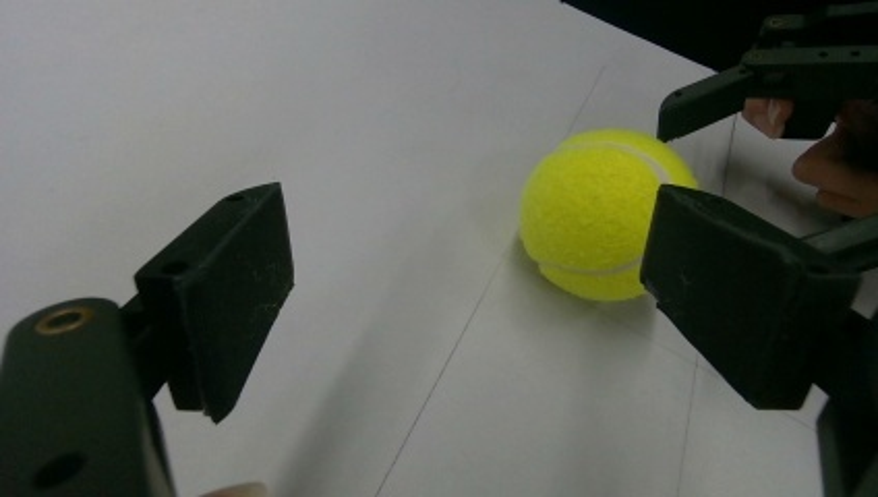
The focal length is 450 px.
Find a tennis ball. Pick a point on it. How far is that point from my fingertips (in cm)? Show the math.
Where the fingertips would meet: pixel (458, 229), depth ≈ 10.8 cm
Tennis ball: pixel (595, 181), depth ≈ 15.1 cm
Forward = object depth - fingertip depth = 15.1 - 10.8 = 4.3 cm
Right of the fingertips ≈ 4.8 cm
Down from the fingertips ≈ -1.8 cm
Total distance = √(forward² + right² + down²) = √(4.3² + 4.8² + (-1.8)²) = 6.7 cm
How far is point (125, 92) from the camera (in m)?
0.205
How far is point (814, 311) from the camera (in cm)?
6.5
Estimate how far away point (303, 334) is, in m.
0.160
